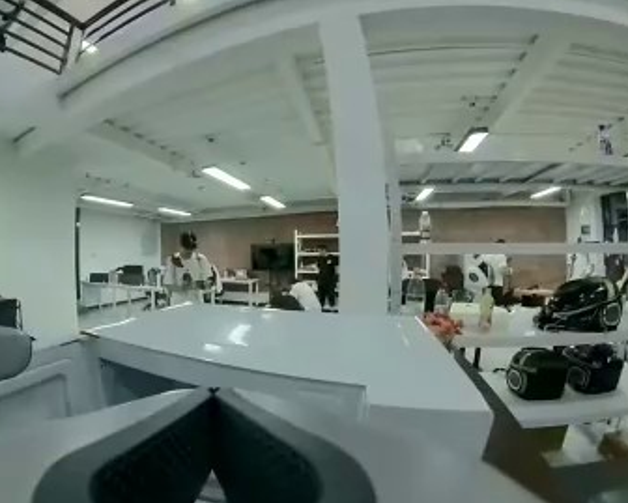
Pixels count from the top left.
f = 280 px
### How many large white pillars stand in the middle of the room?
There is one large white pillar.

### From where this photo was taken, how far away is the spot at (268, 341)? Answer in cm. Leave out the unit.
32

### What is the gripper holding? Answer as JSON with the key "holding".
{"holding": null}

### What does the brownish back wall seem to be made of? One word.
Brick

